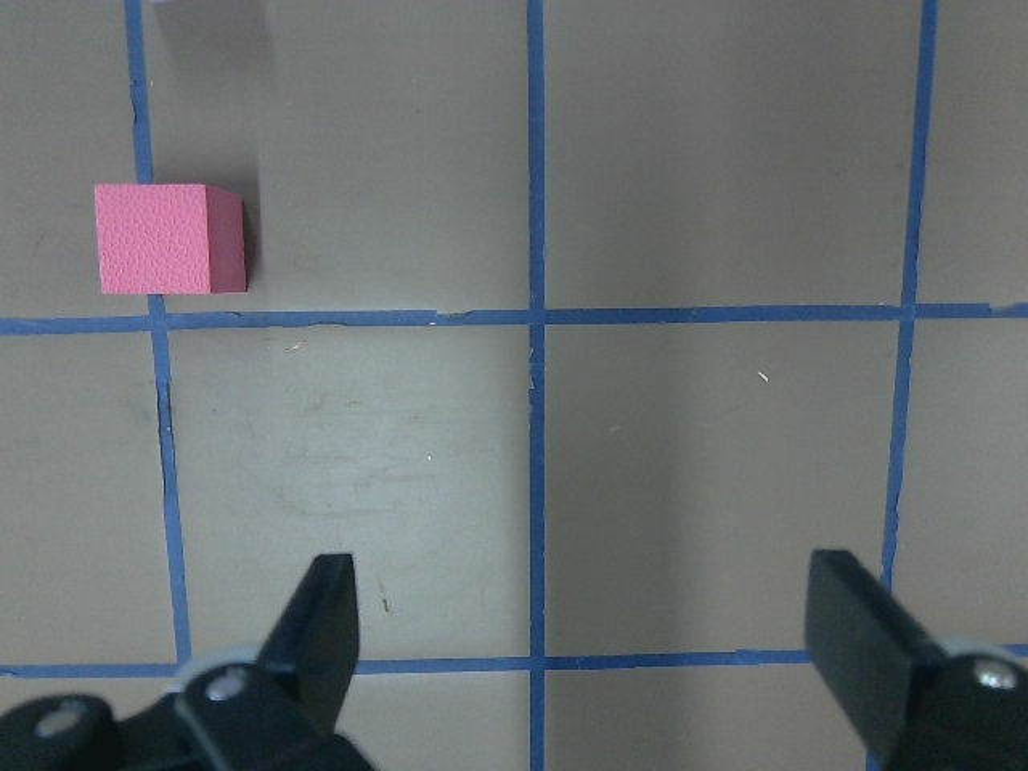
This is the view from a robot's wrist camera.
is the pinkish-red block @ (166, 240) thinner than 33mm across no
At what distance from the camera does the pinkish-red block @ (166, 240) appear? 409mm
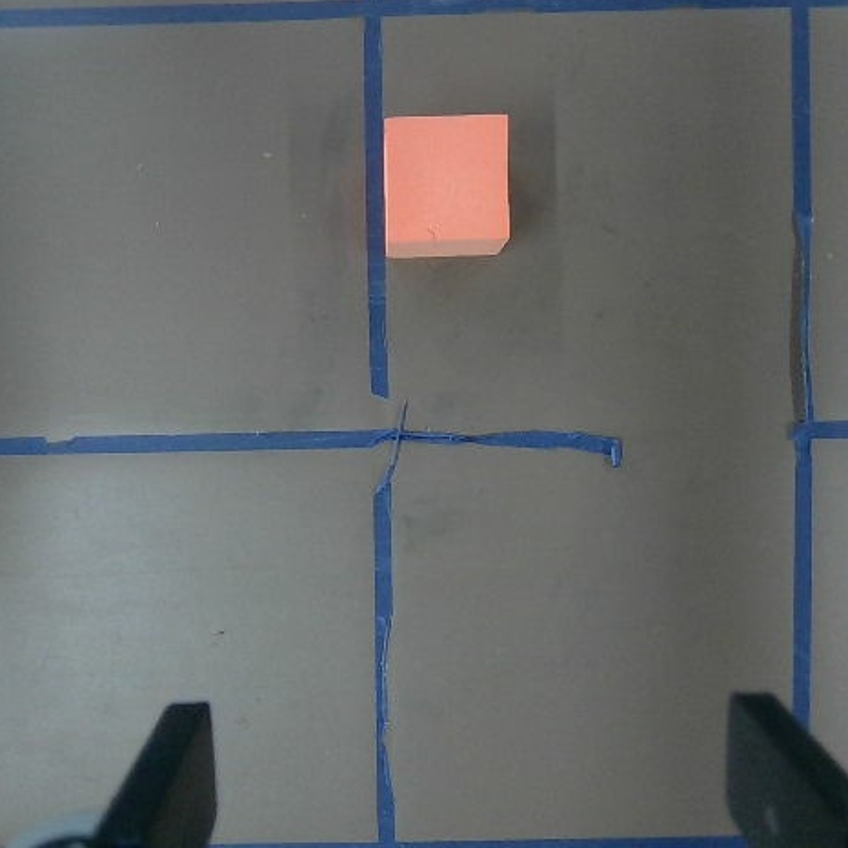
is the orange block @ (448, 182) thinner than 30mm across no
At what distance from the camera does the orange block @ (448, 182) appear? 414mm
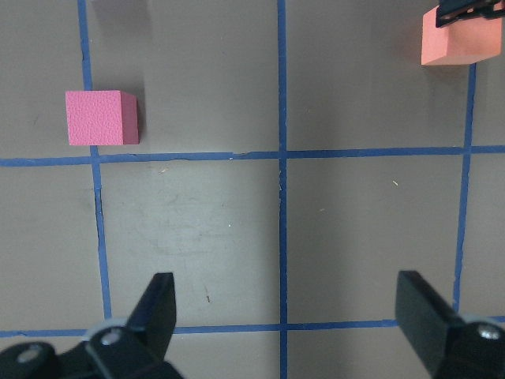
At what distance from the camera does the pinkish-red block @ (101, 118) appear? 405mm
